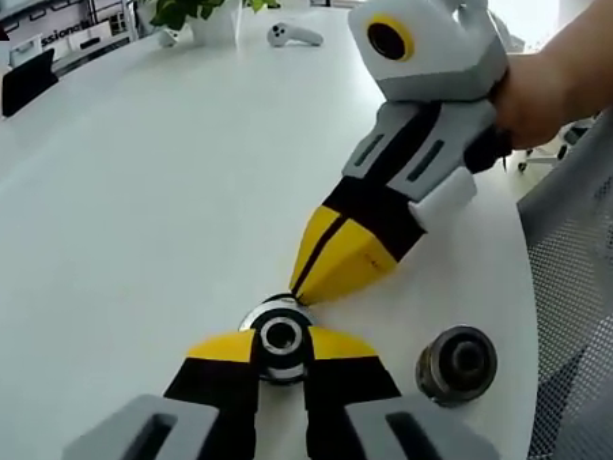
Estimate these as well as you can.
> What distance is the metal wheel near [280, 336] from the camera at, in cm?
about 13.1 cm
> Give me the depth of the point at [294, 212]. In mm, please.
about 210 mm
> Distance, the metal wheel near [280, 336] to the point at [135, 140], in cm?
about 28.2 cm
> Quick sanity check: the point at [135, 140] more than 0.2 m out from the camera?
yep
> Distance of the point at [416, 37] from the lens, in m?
about 0.097 m
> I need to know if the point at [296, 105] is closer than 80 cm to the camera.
yep
